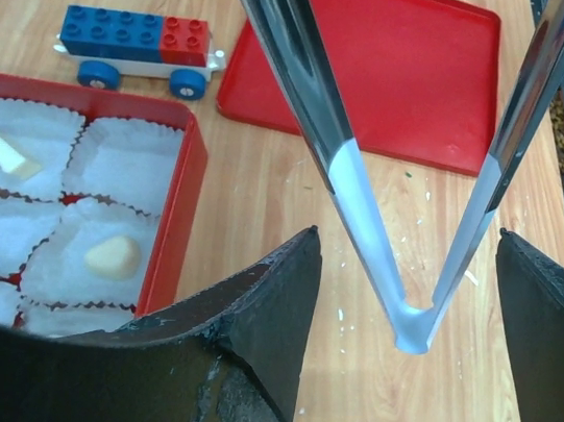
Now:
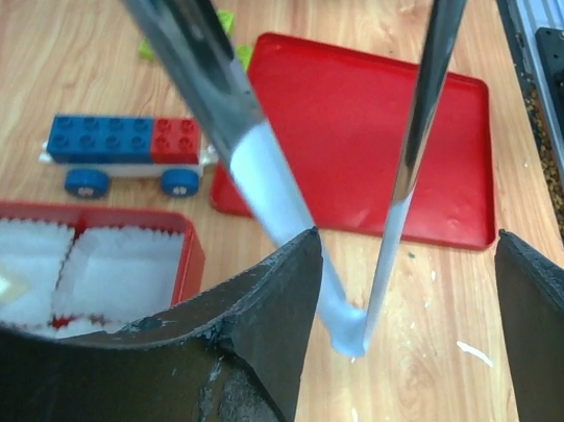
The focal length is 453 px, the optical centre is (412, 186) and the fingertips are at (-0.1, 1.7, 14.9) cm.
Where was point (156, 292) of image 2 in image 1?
[160, 182]
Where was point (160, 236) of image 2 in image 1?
[165, 131]
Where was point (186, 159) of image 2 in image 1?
[193, 60]
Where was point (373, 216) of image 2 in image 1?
[374, 134]
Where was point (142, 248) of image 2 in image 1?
[149, 142]
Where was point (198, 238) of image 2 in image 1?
[202, 138]
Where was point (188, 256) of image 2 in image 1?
[187, 153]
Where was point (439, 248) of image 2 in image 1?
[436, 171]
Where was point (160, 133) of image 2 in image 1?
[168, 31]
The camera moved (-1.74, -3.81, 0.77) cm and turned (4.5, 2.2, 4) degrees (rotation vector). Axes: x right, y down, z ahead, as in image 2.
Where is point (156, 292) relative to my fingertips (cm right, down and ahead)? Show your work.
Same point in image 1: (160, 182)
Lens distortion: small
Without the rotation = (160, 182) rotated by (-4.5, -2.2, -4) degrees = (137, 237)
Disparity in y = 237 - 292 = -55 px
Pixels from centre = 237 - 186 = 51 px
Depth = (focal length * move down - pixels from centre * move ahead) / disparity = (453 * (-3.81) - 51 * 0.77) / (-55) = (-1725.93 - 39.27) / (-55) = -1765.2 / (-55) = 32.1 cm
Right of the camera ≈ -18.3 cm
Down from the camera ≈ 7.6 cm
From the fingertips = (right, down, depth) - fingertips = (-18.3, 7.6, 32.1) - (-0.1, 1.7, 14.9) = (-18.2, 5.9, 17.2) cm
Between the fingers? no
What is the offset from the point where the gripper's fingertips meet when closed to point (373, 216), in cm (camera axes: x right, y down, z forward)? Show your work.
Same point in image 1: (374, 134)
Lens distortion: small
Without the rotation = (374, 134) rotated by (-4.5, -2.2, -4) degrees = (354, 173)
Disparity in y = 173 - 216 = -43 px
Pixels from centre = 173 - 186 = -13 px
Depth = (focal length * move down - pixels from centre * move ahead) / disparity = (453 * (-3.81) - (-13) * 0.77) / (-43) = (-1725.93 - (-10.01)) / (-43) = -1715.92 / (-43) = 39.9 cm
Right of the camera = (x - centre x) * depth / focal length = (373 - 412) * 39.9 / 453 = -3.4 cm
Down from the camera = (y - centre y) * depth / focal length = (216 - 186) * 39.9 / 453 = 2.6 cm
From the fingertips = (right, down, depth) - fingertips = (-3.4, 2.6, 39.9) - (-0.1, 1.7, 14.9) = (-3.3, 0.9, 25.0) cm
Between the fingers? no
